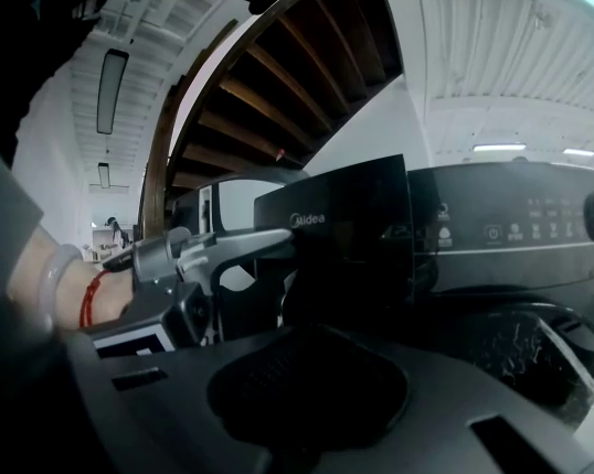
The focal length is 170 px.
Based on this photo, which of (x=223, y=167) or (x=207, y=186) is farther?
(x=223, y=167)

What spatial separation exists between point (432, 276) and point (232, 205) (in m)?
0.557

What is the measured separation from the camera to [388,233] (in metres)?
0.125

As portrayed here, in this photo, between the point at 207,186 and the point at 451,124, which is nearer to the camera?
the point at 207,186

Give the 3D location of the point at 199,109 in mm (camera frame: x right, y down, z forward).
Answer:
(-647, -814, 860)

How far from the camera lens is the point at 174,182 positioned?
1202 millimetres

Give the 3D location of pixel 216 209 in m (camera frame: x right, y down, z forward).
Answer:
(-0.282, -0.095, 0.562)

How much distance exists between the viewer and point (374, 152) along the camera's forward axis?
1452 millimetres

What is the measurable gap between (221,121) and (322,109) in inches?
38.30

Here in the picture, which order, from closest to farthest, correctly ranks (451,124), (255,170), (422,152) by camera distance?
(255,170), (422,152), (451,124)

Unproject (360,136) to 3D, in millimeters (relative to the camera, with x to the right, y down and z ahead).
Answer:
(635, -1059, 1500)

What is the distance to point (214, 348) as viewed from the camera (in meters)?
0.067

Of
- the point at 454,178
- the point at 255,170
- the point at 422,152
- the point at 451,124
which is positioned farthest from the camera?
the point at 451,124

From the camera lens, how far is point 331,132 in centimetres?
160.2

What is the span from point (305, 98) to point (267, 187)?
119.1cm

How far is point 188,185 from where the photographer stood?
130.1 centimetres

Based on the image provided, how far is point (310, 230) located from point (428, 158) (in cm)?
176.5

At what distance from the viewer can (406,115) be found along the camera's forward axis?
4.116 feet

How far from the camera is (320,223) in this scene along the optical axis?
0.165 m

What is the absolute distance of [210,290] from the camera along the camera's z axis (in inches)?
4.88

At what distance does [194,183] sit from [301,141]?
1077mm

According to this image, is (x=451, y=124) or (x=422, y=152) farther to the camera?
(x=451, y=124)
